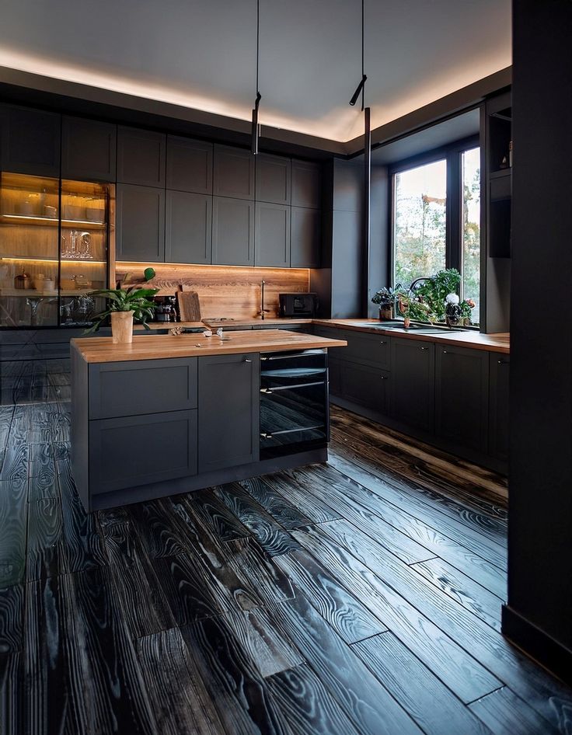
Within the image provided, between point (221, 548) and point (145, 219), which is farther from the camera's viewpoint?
point (145, 219)

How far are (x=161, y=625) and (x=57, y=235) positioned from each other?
12.9 feet

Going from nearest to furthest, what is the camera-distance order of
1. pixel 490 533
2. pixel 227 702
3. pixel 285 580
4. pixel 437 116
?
pixel 227 702, pixel 285 580, pixel 490 533, pixel 437 116

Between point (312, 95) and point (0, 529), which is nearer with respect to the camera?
point (0, 529)

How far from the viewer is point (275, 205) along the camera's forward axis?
19.2 feet

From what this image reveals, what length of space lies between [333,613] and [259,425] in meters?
1.49

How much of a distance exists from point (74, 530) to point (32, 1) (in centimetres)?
333

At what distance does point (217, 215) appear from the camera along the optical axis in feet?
18.1

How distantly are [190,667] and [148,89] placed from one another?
4.77m

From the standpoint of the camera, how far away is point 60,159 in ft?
15.1

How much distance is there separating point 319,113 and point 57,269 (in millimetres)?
3030

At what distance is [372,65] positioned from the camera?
4086mm

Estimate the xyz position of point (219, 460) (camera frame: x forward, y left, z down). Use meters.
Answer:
(3.07, 0.41, 0.57)

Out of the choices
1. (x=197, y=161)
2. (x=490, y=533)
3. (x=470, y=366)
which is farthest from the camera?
(x=197, y=161)

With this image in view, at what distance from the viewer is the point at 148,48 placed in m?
3.86

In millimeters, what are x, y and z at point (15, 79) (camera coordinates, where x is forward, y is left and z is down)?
(4094, 2203, -2342)

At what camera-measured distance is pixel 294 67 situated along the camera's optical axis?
4.14m

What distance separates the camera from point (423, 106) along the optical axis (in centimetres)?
476

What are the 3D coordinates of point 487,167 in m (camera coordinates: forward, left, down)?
(3.92, -1.57, -1.56)

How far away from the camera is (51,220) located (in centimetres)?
461

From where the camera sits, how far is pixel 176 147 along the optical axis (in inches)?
204

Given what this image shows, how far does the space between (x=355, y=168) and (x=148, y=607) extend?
545cm

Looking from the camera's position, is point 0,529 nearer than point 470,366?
Yes
